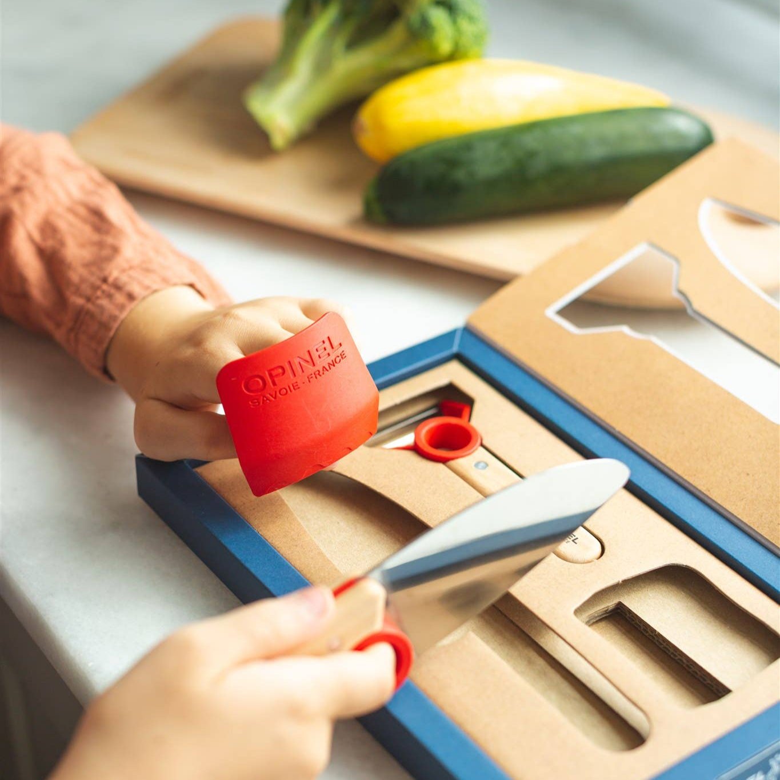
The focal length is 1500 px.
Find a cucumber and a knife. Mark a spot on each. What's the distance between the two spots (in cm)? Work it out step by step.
Cucumber: at (534, 166), depth ≈ 76.3 cm
Knife: at (465, 564), depth ≈ 50.8 cm
Difference in the image plane ≈ 17.9 cm
Depth difference = 76.3 - 50.8 = 25.5 cm
Total distance = √(difference in the image plane² + depth difference²) = √(17.9² + 25.5²) = 31.2 cm
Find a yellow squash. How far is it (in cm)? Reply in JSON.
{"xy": [482, 102], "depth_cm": 80.4}
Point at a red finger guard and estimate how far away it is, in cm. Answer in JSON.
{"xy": [298, 404], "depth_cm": 54.9}
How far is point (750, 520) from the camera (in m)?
0.571
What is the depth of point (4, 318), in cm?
71.6
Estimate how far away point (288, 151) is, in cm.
84.5
